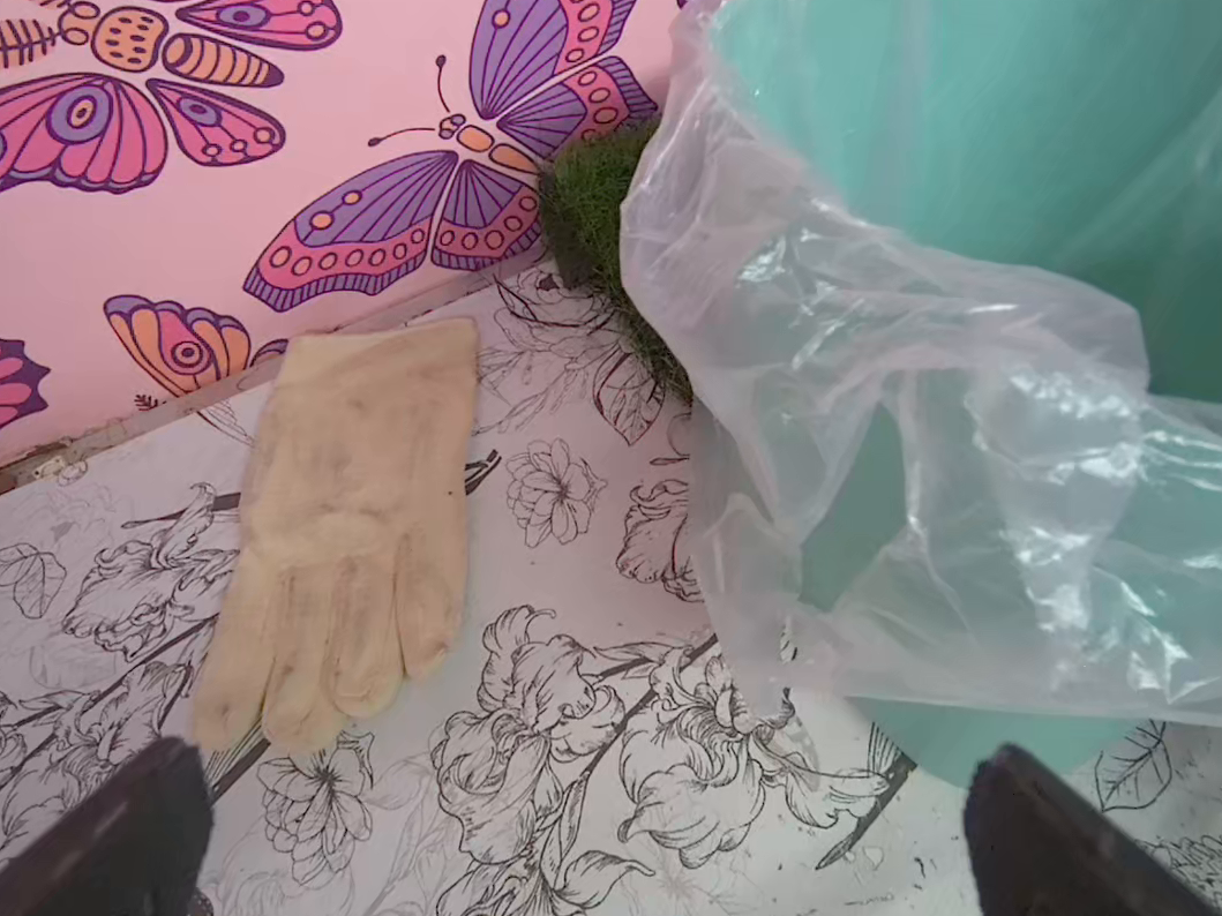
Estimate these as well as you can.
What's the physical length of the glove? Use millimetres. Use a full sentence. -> The object referred to as the glove is roughly 243 millimeters long.
